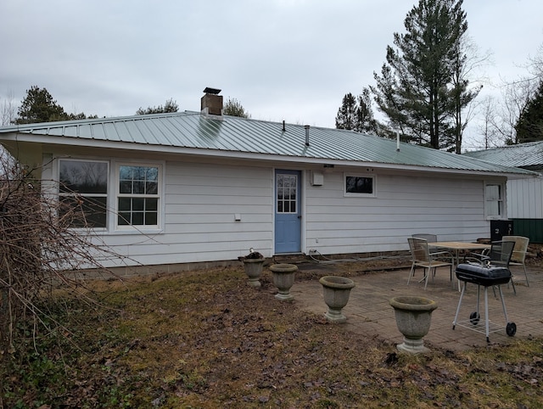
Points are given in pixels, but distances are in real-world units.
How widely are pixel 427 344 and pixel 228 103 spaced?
24.8 meters

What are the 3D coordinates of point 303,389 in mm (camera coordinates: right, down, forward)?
(271, 1578, 2975)

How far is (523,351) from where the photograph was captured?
12.1 feet

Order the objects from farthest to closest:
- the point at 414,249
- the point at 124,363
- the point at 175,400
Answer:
the point at 414,249 → the point at 124,363 → the point at 175,400

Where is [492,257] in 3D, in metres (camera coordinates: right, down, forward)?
(3.90, 0.94, 6.17)

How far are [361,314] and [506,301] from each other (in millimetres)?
2665

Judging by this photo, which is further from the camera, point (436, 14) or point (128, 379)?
point (436, 14)

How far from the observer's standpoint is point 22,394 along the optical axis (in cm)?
312

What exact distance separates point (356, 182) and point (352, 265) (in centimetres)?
235

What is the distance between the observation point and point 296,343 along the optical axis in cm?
395

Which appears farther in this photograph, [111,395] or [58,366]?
[58,366]

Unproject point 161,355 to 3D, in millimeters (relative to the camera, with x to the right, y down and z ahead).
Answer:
(-1182, 1630, 3760)

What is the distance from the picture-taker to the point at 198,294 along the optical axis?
6.15m

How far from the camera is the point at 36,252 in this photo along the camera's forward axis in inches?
104

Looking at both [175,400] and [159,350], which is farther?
[159,350]

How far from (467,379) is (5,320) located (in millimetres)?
3772

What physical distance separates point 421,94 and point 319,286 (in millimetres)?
20000

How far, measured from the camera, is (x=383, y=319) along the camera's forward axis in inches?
187

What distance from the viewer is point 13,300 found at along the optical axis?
2.75 metres

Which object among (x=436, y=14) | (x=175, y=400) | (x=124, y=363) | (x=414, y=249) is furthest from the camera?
(x=436, y=14)

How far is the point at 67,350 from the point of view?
13.0 feet

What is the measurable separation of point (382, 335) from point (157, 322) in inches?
116

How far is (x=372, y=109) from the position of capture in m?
27.3
